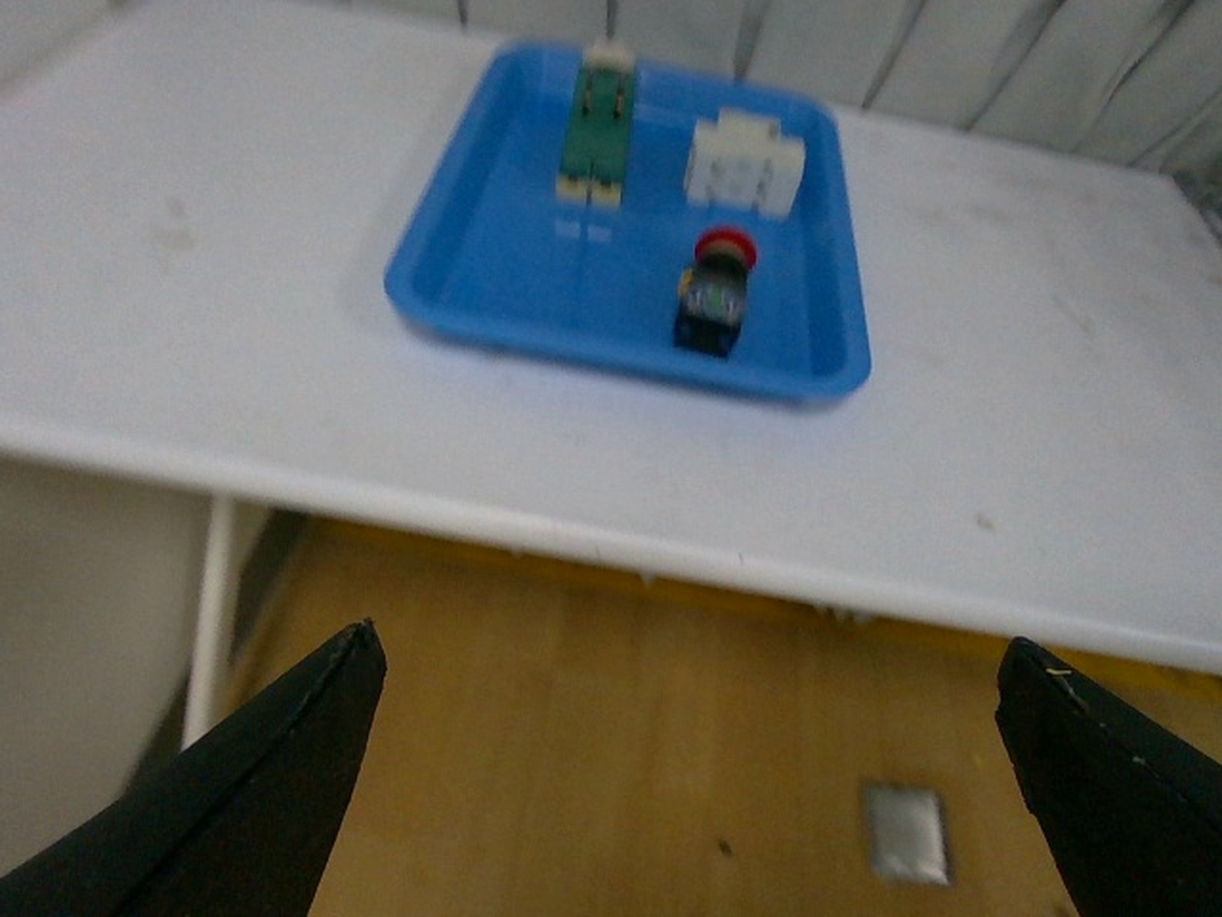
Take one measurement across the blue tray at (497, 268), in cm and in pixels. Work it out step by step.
Real size ≈ 25.9 cm
Opposite edges: (432, 176), (856, 256)
Size in the image = √((856 − 432)² + (256 − 176)²) = 431 px
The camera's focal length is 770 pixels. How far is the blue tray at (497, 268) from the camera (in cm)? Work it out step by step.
Distance = focal length × real size / size in the image = 770 × 25.9 / 431 = 46.3 cm
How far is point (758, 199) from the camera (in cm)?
52.4
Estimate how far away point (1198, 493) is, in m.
0.433
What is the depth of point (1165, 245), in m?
0.594
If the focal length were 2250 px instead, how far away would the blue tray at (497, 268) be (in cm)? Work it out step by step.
Distance = focal length × real size / size in the image = 2250 × 25.9 / 431 = 135.2 cm
